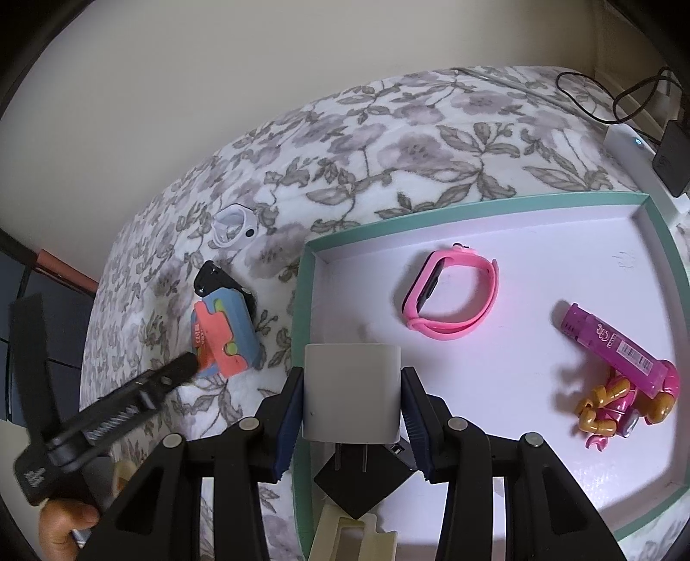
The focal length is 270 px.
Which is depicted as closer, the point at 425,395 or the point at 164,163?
the point at 425,395

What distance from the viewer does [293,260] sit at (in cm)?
23.0

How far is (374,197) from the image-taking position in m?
0.21

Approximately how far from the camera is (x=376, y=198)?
0.704 ft

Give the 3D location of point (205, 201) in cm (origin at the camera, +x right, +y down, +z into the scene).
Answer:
(-22.8, -16.3, 35.3)

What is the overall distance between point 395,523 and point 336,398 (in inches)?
4.42

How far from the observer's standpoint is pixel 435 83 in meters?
0.25

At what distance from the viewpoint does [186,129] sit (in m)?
0.37

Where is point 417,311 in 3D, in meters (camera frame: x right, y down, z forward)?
(0.041, 0.004, 0.159)

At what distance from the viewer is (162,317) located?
299 millimetres

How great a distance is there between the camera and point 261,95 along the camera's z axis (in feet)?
1.09

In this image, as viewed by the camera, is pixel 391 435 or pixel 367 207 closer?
pixel 391 435

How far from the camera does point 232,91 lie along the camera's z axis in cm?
31.7

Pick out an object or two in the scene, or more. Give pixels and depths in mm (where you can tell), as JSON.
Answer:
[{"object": "pink tube", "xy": [621, 350]}, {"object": "white plug-in charger cube", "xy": [352, 398], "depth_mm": 103}, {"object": "teal-rimmed white tray", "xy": [301, 311], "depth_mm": 177}]

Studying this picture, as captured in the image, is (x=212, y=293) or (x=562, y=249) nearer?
(x=562, y=249)

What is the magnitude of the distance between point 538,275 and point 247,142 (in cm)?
46.1

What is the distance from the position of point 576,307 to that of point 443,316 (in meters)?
0.09

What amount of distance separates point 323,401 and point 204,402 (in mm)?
185
